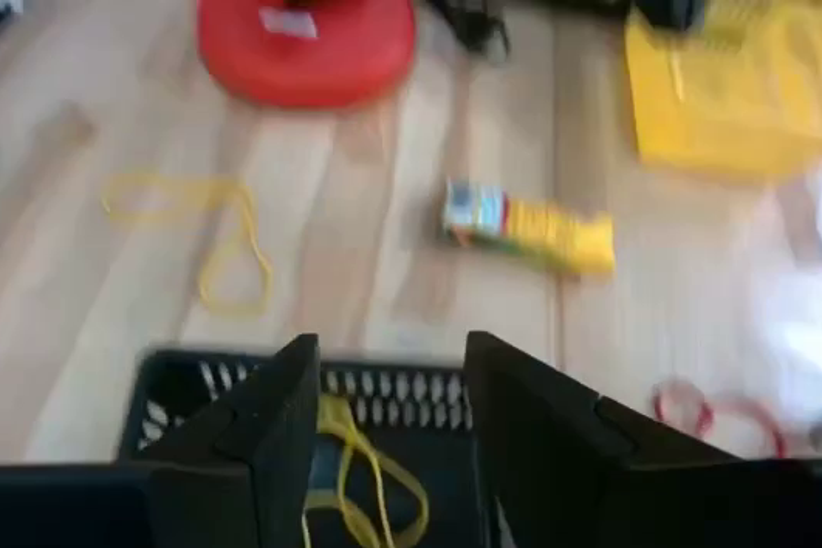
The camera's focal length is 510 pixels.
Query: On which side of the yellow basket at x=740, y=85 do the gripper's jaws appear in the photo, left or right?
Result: left
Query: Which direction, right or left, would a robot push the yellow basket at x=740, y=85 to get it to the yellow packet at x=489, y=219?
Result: left
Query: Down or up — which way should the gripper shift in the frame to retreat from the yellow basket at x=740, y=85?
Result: down
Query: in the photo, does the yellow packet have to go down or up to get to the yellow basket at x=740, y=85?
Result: up
